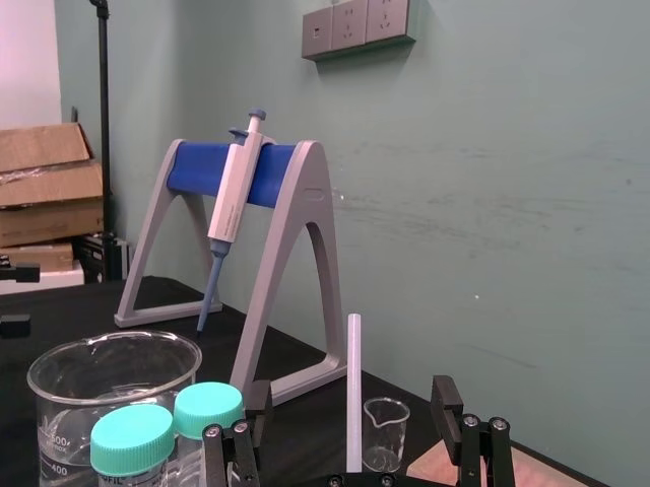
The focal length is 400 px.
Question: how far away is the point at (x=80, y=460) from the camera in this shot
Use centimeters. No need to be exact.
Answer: Roughly 20 centimeters from the viewpoint.

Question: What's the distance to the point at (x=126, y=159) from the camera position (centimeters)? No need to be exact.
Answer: Depth: 167 centimeters.

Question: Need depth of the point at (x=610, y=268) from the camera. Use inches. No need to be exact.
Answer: I'd say 21 inches.

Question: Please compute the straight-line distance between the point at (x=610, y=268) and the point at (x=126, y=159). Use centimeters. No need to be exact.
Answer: Straight line: 172 centimeters.

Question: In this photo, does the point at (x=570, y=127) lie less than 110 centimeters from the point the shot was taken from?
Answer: Yes.

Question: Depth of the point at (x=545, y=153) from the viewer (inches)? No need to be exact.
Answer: 23 inches from the camera.

